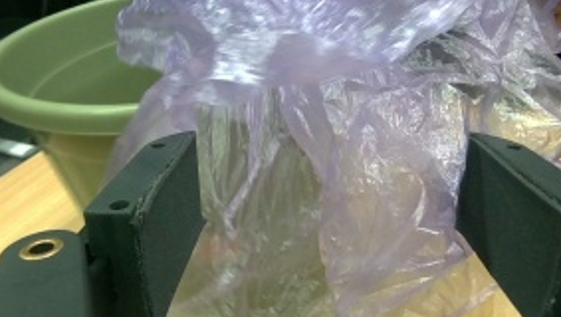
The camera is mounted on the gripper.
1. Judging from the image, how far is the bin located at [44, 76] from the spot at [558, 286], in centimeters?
About 29.3 centimeters.
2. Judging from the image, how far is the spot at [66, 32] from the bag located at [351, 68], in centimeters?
About 24.9 centimeters.
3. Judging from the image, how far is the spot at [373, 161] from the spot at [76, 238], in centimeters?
About 6.8 centimeters.
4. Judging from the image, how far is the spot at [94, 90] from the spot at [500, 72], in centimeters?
About 27.6 centimeters.
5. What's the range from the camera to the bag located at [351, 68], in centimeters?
About 11.8 centimeters.
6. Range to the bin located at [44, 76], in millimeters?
About 276 millimeters.
